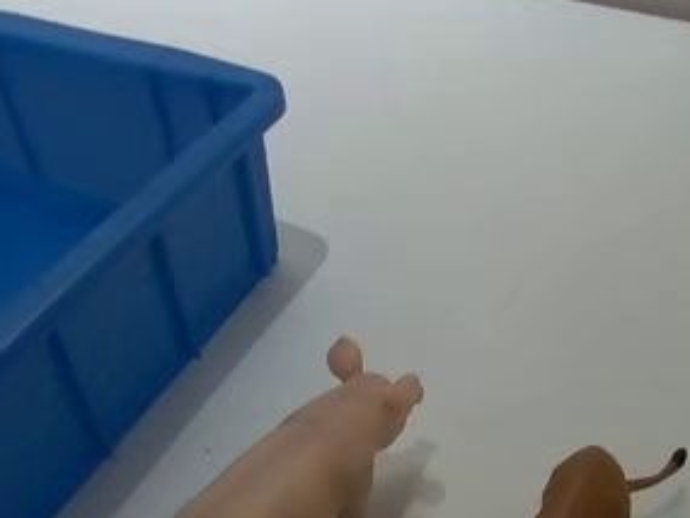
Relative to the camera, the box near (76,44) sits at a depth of 363 mm.
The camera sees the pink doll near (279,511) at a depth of 227 mm.
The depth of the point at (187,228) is 308 mm.
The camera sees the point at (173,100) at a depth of 353 mm.
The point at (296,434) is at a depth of 245 mm.
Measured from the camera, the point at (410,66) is 484 mm away.
